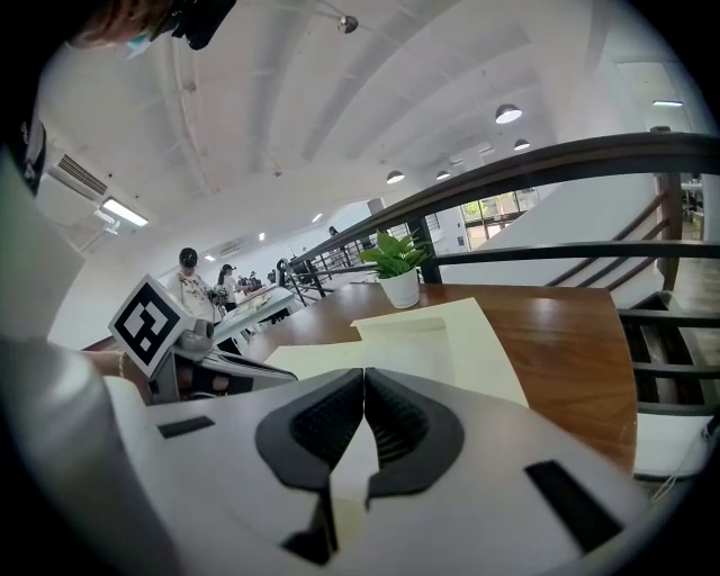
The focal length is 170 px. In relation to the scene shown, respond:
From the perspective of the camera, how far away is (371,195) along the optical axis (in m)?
4.834

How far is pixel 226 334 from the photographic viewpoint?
42.04 inches

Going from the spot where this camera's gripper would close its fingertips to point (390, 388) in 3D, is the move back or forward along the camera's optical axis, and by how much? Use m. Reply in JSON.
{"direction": "back", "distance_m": 0.031}

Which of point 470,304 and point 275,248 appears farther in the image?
point 275,248

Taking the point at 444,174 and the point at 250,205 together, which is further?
the point at 444,174

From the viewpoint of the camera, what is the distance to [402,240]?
1.332ft

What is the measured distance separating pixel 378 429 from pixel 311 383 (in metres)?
0.049

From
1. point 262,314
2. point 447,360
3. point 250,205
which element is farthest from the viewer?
point 250,205

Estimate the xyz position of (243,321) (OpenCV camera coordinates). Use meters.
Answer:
(-0.920, 0.262, 1.134)

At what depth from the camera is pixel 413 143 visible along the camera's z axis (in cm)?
398.3

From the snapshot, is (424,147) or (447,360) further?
(424,147)

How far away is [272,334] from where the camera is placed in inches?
24.00

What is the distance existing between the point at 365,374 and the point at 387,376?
0.016m

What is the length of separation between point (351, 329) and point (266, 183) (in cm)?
454.3

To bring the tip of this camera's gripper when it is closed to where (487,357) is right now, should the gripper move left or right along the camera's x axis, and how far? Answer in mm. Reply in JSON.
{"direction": "right", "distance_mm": 137}

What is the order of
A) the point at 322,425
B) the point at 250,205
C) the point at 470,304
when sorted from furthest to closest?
1. the point at 250,205
2. the point at 470,304
3. the point at 322,425

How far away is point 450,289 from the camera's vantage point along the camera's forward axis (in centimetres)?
43.7

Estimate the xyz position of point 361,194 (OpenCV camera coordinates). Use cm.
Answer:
(-5.7, -276.0, 467.5)

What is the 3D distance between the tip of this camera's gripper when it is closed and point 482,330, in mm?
177

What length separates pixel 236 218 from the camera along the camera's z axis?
327.4 centimetres

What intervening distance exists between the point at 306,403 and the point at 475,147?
6.195 meters

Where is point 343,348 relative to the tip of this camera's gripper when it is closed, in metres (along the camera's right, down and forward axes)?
(-0.038, 0.086, 0.265)

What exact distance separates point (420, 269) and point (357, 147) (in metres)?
4.788

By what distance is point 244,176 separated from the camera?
119.31 inches

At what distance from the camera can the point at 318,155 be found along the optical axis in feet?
11.630

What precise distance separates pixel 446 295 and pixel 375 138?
16.171 ft

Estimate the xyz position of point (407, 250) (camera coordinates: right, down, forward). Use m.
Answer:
(0.109, -0.091, 0.407)
